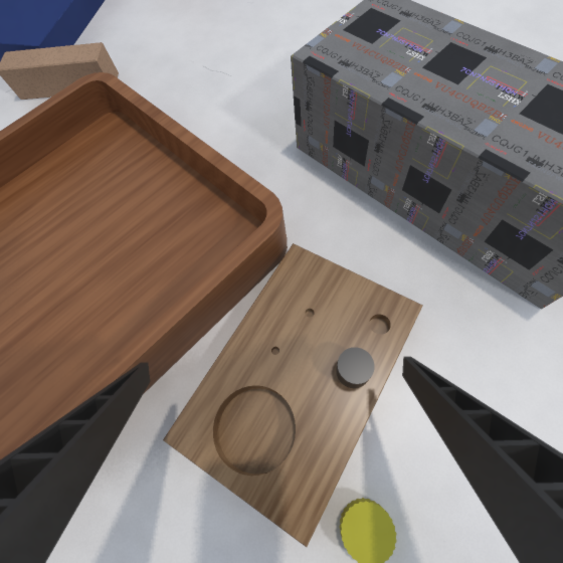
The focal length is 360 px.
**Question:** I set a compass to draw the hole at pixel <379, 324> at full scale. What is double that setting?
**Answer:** 11 millimetres.

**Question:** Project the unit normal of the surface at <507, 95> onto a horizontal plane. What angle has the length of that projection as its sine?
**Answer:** 0°.

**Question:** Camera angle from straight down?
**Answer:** 25°.

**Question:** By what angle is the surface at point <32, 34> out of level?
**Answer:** 0°.

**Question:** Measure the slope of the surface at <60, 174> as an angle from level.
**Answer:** 0°.

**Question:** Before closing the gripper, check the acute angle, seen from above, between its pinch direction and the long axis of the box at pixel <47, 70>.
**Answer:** 1°.

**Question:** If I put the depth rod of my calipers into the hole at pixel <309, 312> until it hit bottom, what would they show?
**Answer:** 4 millimetres.

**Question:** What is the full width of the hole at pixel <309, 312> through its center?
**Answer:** 5 millimetres.

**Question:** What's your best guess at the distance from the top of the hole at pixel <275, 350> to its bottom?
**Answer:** 4 millimetres.

